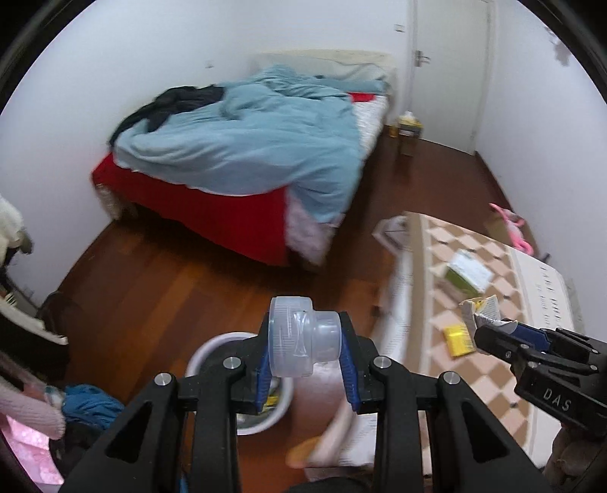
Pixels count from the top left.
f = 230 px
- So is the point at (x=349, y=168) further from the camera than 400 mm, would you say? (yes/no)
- Yes.
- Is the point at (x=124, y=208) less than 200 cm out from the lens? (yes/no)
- Yes.
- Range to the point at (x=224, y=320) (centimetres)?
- 87.3 cm.
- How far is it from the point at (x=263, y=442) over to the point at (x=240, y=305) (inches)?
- 21.5 in.
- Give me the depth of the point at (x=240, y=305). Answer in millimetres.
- 917 mm.
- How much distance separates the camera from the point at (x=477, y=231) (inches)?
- 46.9 in.
